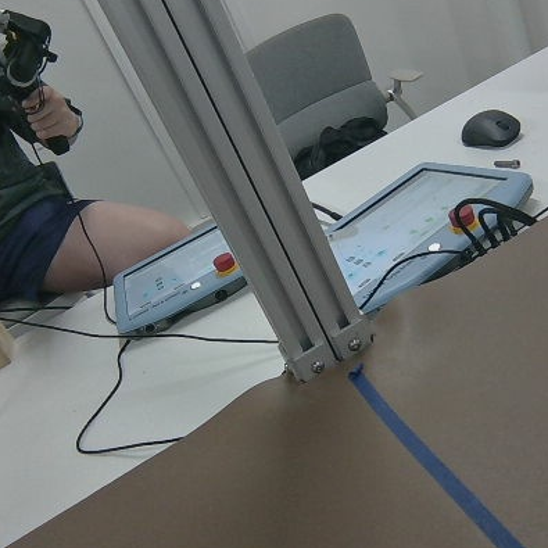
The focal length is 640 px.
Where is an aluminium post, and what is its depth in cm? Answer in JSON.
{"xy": [292, 267], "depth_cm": 44.4}
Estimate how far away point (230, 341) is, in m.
0.77
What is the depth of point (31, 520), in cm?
63.2
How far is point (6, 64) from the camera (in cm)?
90.8
